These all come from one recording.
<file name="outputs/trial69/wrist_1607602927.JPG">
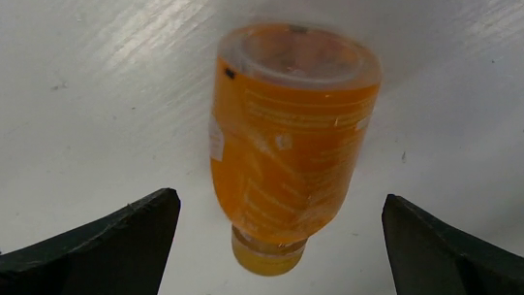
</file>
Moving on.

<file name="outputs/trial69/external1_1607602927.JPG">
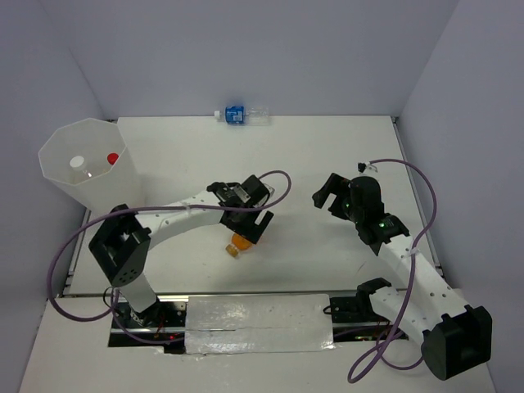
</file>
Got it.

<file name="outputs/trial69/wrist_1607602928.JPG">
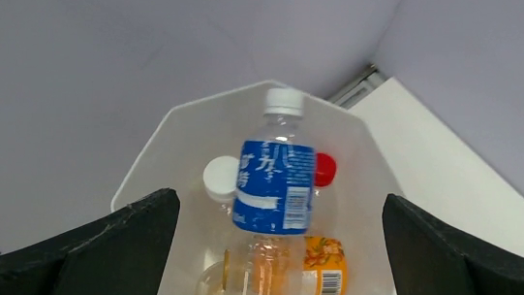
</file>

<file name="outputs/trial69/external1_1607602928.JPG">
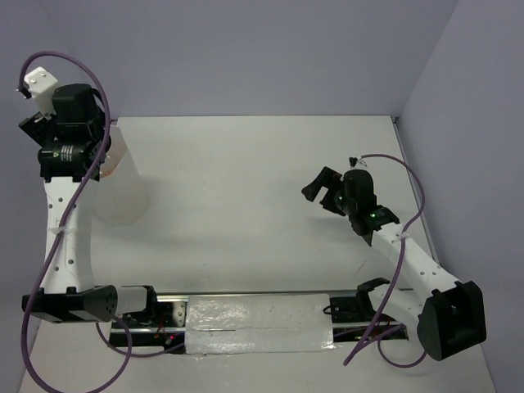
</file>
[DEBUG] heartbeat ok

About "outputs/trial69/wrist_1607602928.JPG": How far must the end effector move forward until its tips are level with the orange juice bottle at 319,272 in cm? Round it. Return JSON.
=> {"value_cm": 5}
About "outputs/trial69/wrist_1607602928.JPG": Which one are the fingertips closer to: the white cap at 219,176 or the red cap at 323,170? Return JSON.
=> {"value": "white cap"}
